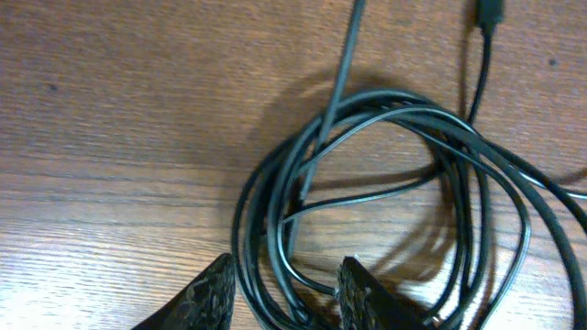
What's the distance to the spot at (215, 80) from the camera position? In centimetres, please. Round it. Leave out the unit.
=> 14
Let me know the depth of the spot at (97, 218). In centimetres, please. Round it. Leave out the unit.
=> 14
please estimate depth for the spot at (429, 74)
In centimetres, please. Round it. Leave out the unit.
=> 14
distance camera the spot at (408, 203)
In centimetres, please. Round it. Leave out the unit.
=> 14
camera to the spot at (41, 210) distance pls
In centimetres, please. Round it. Leave out the unit.
=> 14
Estimate the camera's range to the spot at (484, 200). In centimetres, please. Round it. Leave out the unit.
=> 14
Looking at this photo, what's the depth of the spot at (547, 71)? In centimetres, please. Round it. Leave out the unit.
=> 14
